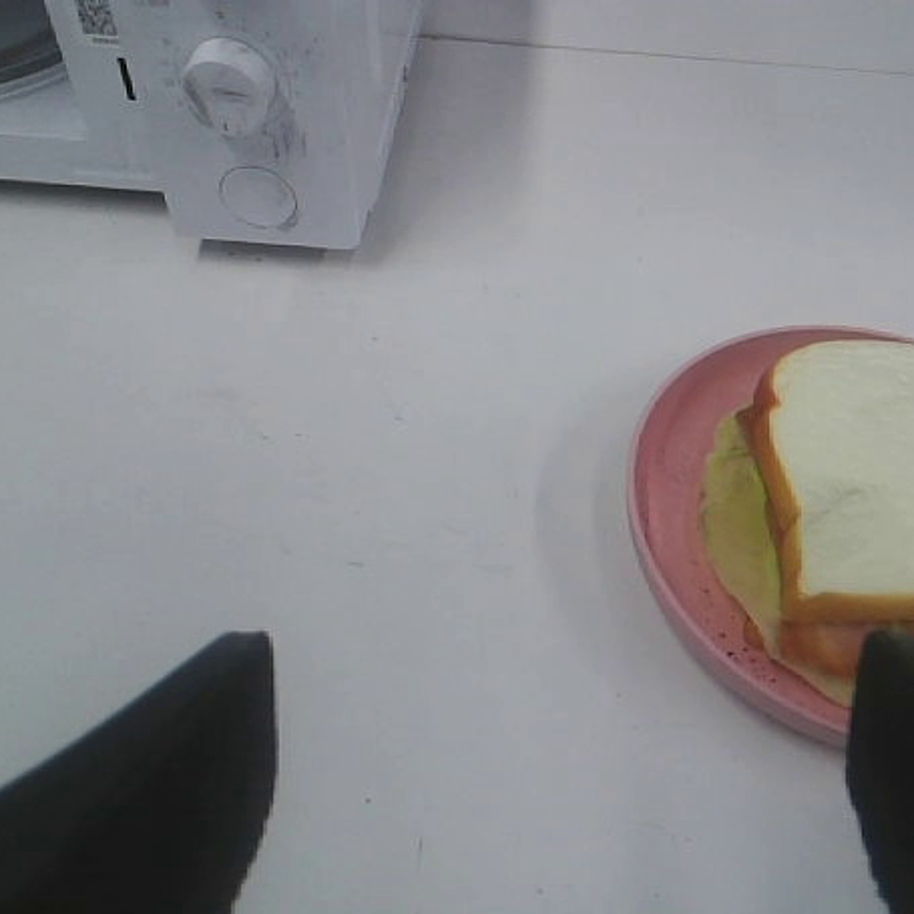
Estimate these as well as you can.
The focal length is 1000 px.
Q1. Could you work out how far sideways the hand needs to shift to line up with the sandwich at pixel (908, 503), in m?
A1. right 0.138 m

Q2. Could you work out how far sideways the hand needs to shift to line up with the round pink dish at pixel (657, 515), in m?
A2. right 0.044 m

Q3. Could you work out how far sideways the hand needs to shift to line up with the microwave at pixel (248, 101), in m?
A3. left 0.129 m

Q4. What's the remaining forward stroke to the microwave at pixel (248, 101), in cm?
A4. around 35.9 cm

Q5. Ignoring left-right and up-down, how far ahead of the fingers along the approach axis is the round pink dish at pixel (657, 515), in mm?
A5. around 286 mm

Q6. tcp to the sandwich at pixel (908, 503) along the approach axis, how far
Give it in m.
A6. around 0.253 m

